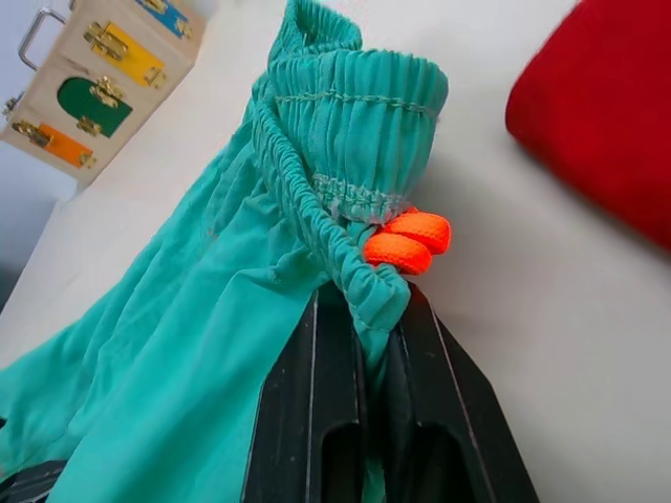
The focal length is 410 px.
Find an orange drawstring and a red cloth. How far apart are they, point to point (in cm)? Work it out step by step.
Orange drawstring: pixel (415, 236), depth ≈ 7.4 cm
Red cloth: pixel (588, 110), depth ≈ 9.8 cm
Offset across the image ≈ 5.5 cm
Depth offset = 9.8 − 7.4 = 2.4 cm
Straight-line distance = √(offset across the image² + depth offset²) = √(5.5² + 2.4²) = 6.0 cm
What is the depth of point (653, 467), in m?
0.071
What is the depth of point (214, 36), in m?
0.516
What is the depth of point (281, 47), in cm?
11.1
